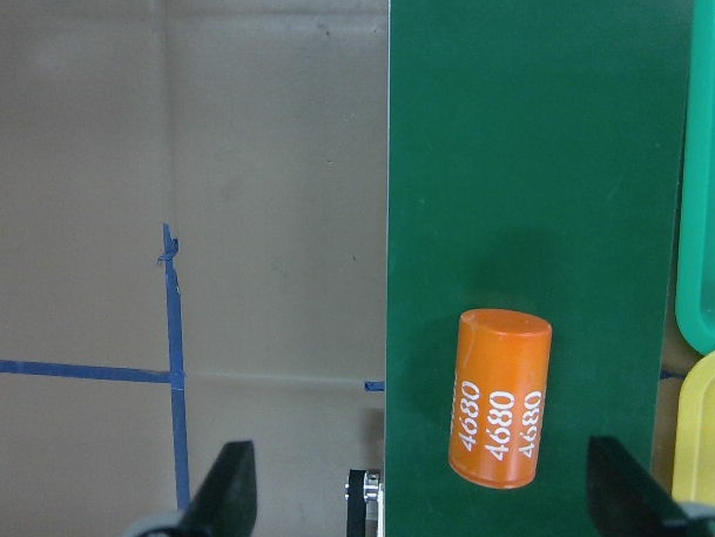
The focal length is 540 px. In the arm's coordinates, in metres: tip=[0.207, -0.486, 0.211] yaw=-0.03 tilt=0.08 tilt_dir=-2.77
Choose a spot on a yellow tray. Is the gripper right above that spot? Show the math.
Yellow tray: at (713, 434)
Where the gripper would land: (420, 329)
Offset right in the image ≈ 0.196 m
Offset up in the image ≈ -0.090 m
Image right, in the arm's axes = (cos(yaw), sin(yaw)) = (cos(-0.03), sin(-0.03)) = (1.000, -0.030)
Image up, in the arm's axes = (-sin(yaw), cos(yaw)) = (0.030, 1.000)
Move = offset right × image right + offset up × image up = 0.196 × (1.000, -0.030) + (-0.090) × (0.030, 1.000) = (0.193, -0.096) m
Goal = tip + move = (0.207, -0.486) + (0.193, -0.096) = (0.400, -0.582) m
Length of the move = √(0.193² + (-0.096)²) = 0.216 m
Lined up (within 0.02 m)? 0.216 ≥ 0.02, so no
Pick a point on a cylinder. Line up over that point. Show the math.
Cylinder: at (505, 343)
Where the gripper would land: (420, 329)
Offset right in the image ≈ 0.040 m
Offset up in the image ≈ 0.003 m
Image right, in the arm's axes = (cos(yaw), sin(yaw)) = (cos(-0.03), sin(-0.03)) = (1.000, -0.030)
Image up, in the arm's axes = (-sin(yaw), cos(yaw)) = (0.030, 1.000)
Move = offset right × image right + offset up × image up = 0.040 × (1.000, -0.030) + 0.003 × (0.030, 1.000) = (0.040, 0.002) m
Goal = tip + move = (0.207, -0.486) + (0.040, 0.002) = (0.247, -0.484) m
Length of the move = √(0.040² + 0.002²) = 0.040 m
Lined up already (within 0.02 m)? 0.040 ≥ 0.02, so no
